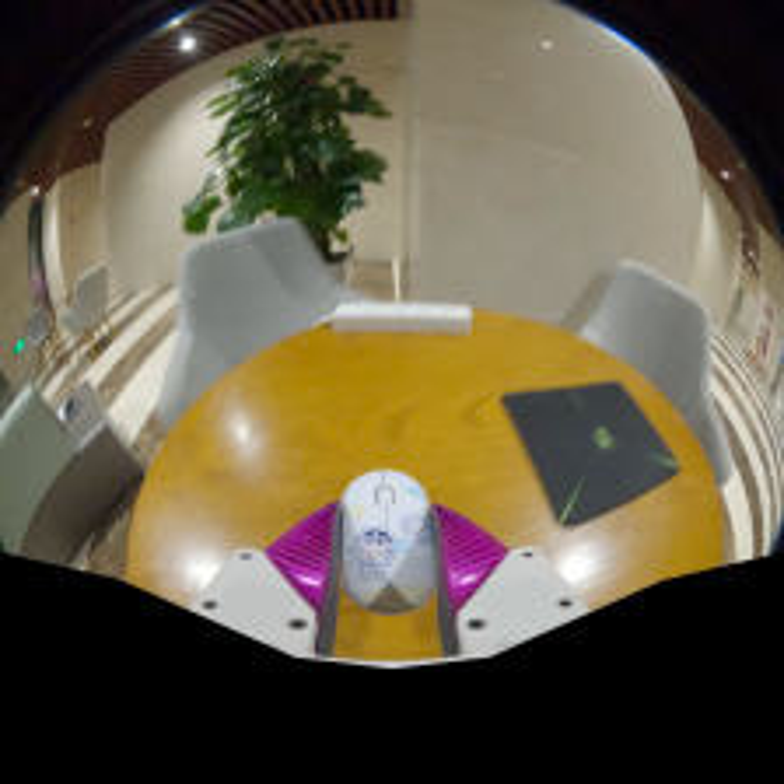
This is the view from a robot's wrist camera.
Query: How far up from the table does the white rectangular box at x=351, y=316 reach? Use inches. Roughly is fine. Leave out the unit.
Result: 1
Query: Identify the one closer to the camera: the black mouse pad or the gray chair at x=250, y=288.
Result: black mouse pad
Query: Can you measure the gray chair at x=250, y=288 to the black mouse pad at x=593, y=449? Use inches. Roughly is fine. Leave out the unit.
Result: 42
